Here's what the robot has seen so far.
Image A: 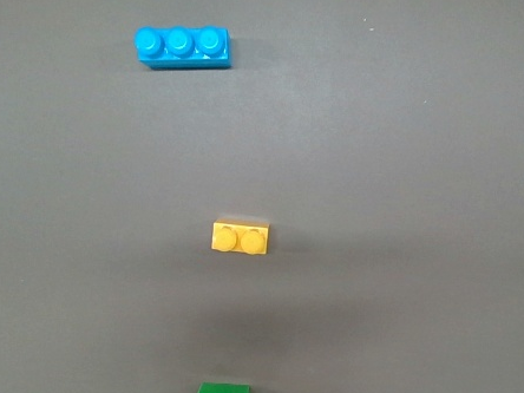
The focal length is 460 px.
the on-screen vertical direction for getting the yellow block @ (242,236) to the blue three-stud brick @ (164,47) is up
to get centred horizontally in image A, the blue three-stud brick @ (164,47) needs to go right.
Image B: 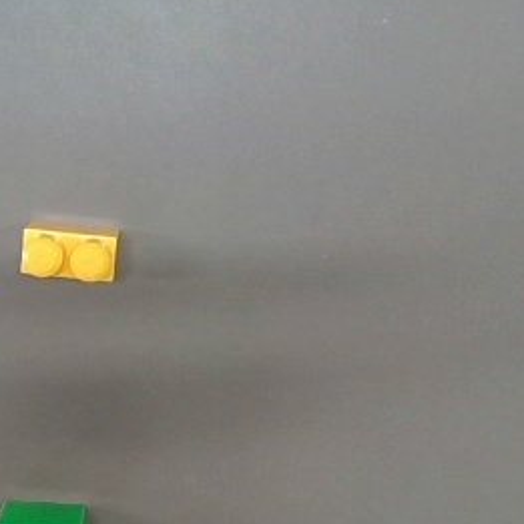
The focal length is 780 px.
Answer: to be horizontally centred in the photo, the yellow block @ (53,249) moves right.
